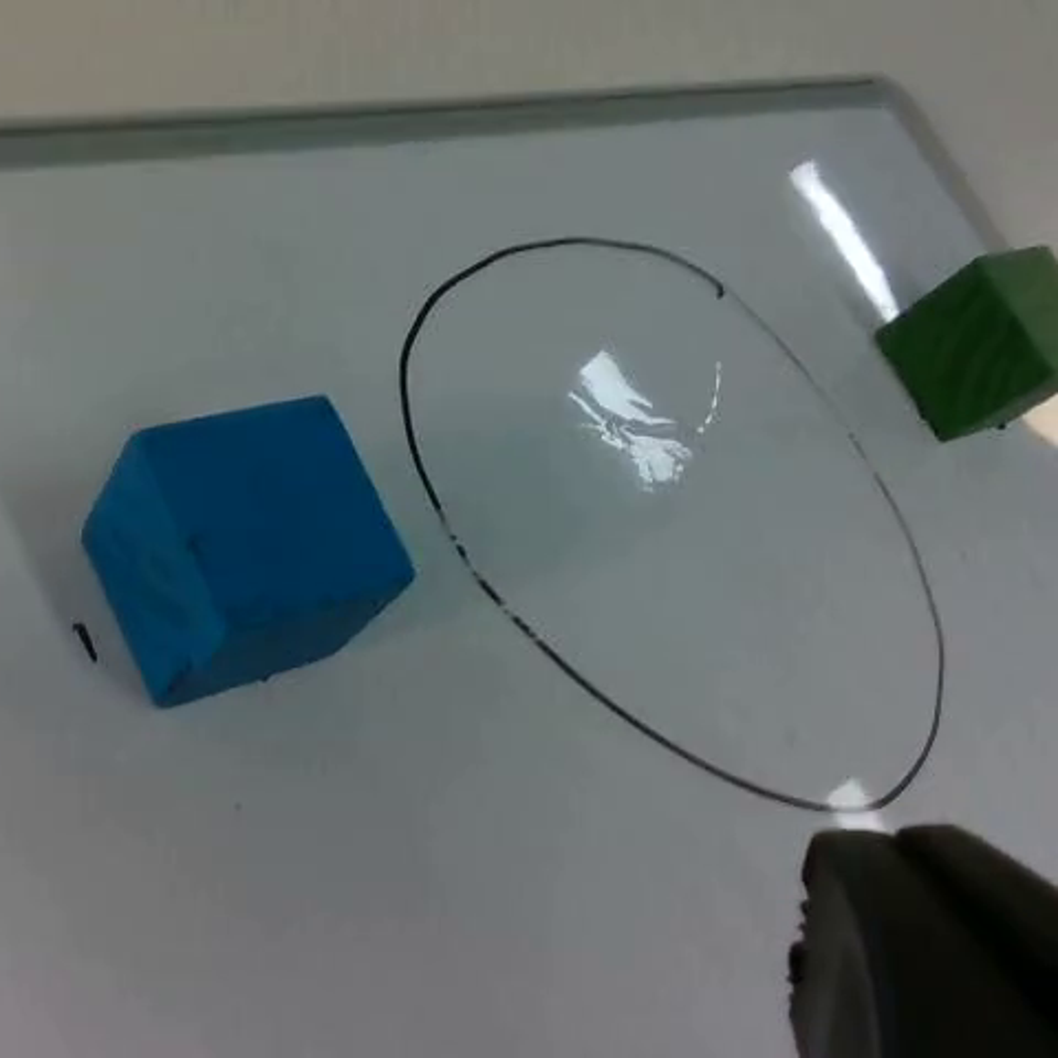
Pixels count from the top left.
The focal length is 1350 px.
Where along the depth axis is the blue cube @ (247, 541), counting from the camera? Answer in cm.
28.1cm
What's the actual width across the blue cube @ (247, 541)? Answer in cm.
6.8cm
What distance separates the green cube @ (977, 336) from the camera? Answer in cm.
48.1cm
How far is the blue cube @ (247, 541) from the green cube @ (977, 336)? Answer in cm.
32.2cm
